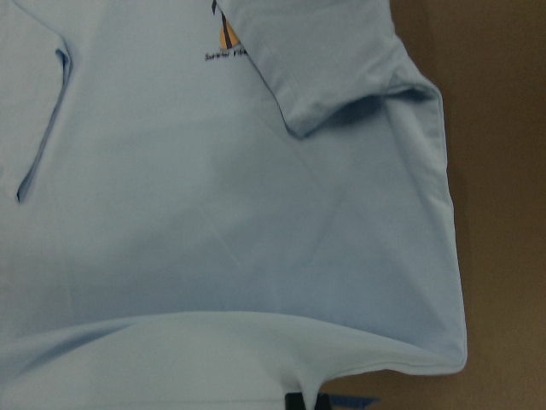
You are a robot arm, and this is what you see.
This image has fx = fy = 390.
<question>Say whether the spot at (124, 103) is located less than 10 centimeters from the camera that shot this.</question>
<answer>No</answer>
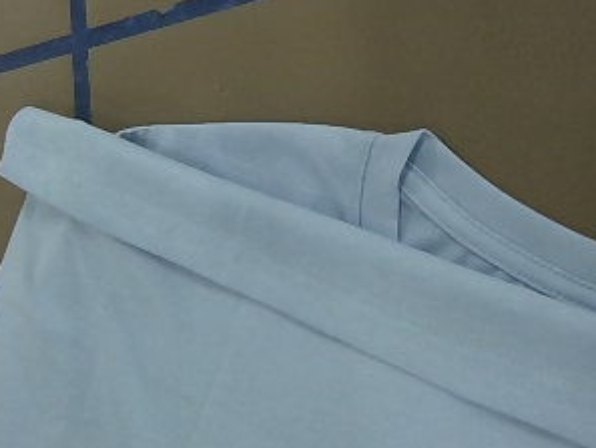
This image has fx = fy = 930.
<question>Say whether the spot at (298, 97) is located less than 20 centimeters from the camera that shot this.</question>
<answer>No</answer>
